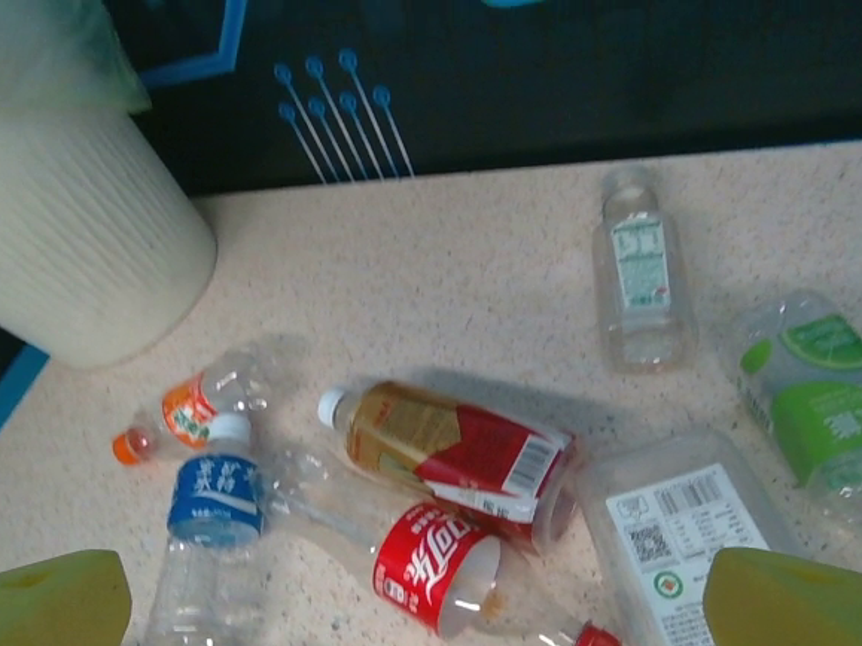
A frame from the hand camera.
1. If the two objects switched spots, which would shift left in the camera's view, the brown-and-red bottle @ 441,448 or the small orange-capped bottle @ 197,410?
the brown-and-red bottle
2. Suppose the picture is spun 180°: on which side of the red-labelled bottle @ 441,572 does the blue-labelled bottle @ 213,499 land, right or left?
right
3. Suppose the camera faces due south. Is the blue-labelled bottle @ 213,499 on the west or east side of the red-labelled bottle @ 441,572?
east
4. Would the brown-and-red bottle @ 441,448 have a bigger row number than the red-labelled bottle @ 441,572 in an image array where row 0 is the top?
no
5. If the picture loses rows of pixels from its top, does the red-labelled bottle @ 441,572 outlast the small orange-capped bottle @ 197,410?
yes
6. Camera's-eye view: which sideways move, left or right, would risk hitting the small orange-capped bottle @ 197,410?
left
